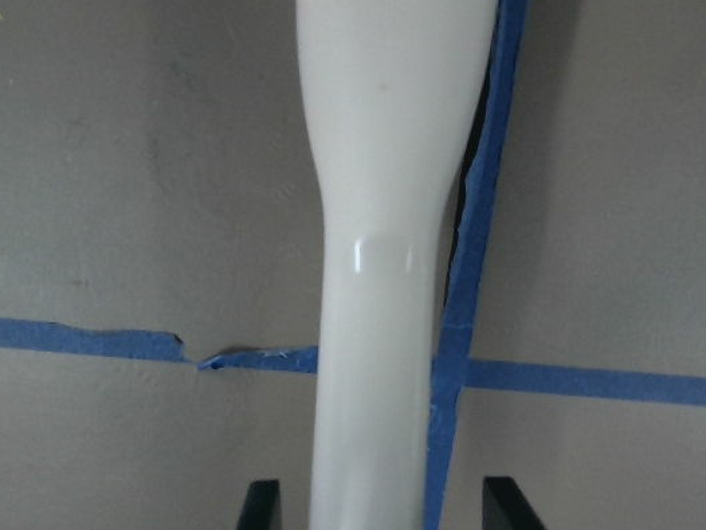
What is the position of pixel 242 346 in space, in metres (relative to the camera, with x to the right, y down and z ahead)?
(-0.034, 0.025, 0.191)

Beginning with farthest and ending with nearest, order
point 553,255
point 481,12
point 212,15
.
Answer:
point 553,255 > point 212,15 > point 481,12

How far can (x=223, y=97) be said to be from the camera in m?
0.170

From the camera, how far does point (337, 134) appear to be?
4.72 inches

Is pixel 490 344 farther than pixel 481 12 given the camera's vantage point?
Yes

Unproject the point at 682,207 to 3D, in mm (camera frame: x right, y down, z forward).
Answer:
(94, -16, 181)

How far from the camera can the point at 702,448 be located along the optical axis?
204mm

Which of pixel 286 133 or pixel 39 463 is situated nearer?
pixel 286 133

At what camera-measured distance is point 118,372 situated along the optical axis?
0.633ft

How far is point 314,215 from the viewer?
0.180 m

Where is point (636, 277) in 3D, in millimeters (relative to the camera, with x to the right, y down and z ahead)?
(84, 4, 187)

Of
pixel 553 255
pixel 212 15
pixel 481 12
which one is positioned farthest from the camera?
pixel 553 255

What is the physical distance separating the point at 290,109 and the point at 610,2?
87mm

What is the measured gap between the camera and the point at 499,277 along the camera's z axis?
0.186m

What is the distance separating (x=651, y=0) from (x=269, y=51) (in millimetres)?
100

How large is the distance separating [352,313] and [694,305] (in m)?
0.122

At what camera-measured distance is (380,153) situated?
0.119 meters

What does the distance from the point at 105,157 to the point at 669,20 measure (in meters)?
0.155

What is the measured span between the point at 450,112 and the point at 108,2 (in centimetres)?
10.1

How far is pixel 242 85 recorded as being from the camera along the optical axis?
16.9 cm

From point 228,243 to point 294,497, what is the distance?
90mm

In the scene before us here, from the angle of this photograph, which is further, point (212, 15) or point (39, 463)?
point (39, 463)

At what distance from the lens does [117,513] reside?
20.8cm
